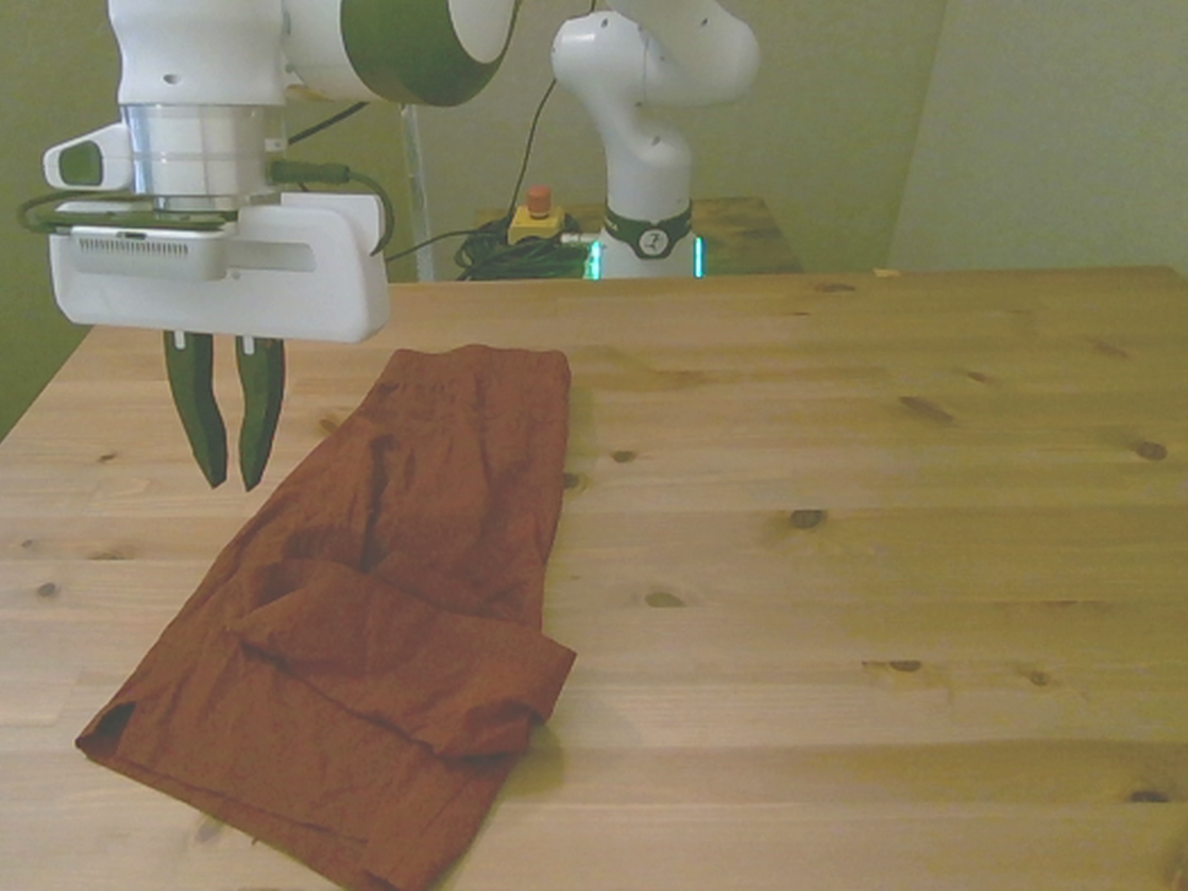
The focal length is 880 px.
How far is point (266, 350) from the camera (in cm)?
50.1
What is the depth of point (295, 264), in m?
0.476
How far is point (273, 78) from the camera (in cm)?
47.2
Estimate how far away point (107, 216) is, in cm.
49.0
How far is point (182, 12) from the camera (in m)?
0.428
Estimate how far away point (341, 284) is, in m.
0.469
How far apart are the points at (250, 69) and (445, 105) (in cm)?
10.4
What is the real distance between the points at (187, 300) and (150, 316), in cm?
2.8
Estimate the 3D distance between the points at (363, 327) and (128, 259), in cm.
14.6
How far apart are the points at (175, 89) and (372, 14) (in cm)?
10.6
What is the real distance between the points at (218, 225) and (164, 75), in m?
0.079
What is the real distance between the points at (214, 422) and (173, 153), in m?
0.172
